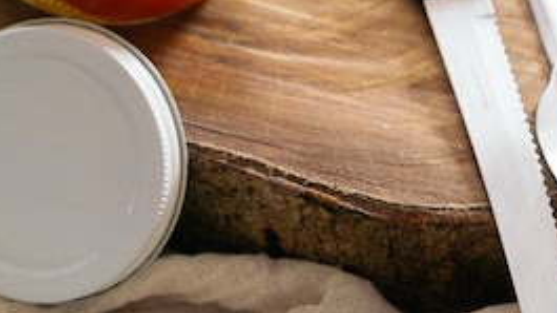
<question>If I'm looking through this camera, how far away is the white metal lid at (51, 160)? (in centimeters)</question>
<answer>71.6</answer>
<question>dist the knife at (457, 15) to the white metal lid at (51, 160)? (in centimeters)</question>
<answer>11.8</answer>
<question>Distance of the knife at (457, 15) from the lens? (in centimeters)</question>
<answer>74.2</answer>
